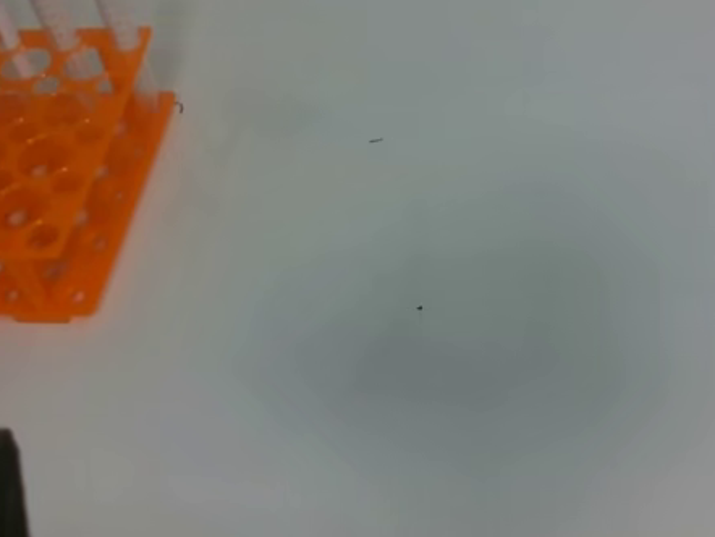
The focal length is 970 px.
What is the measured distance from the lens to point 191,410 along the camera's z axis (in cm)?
44.6

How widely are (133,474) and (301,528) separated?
0.265 feet

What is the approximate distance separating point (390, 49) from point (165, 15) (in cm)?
16.3

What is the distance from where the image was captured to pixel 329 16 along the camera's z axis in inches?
24.95

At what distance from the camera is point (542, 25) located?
1.969 feet

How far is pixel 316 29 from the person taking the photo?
62.6 centimetres

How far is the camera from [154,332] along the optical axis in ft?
1.570

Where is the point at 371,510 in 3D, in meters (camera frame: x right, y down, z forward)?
(0.006, 0.099, 0.403)

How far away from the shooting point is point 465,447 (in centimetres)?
41.6

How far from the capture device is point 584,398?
1.390ft

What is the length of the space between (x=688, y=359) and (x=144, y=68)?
1.083ft

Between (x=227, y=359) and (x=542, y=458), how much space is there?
15.3 cm

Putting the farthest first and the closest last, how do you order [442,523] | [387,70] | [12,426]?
[387,70]
[12,426]
[442,523]

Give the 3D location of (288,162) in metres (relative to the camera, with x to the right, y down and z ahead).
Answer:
(-0.039, -0.060, 0.548)

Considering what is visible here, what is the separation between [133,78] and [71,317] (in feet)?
0.441

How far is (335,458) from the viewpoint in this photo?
421 mm

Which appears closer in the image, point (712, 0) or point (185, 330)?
point (185, 330)

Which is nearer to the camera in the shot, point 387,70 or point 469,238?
point 469,238

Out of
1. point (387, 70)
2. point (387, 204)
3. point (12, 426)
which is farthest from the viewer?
point (387, 70)

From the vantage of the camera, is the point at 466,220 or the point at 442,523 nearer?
the point at 442,523

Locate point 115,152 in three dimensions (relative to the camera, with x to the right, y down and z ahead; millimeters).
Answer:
(-130, -62, 526)

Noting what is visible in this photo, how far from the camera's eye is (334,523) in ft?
1.316

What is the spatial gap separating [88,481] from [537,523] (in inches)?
7.59
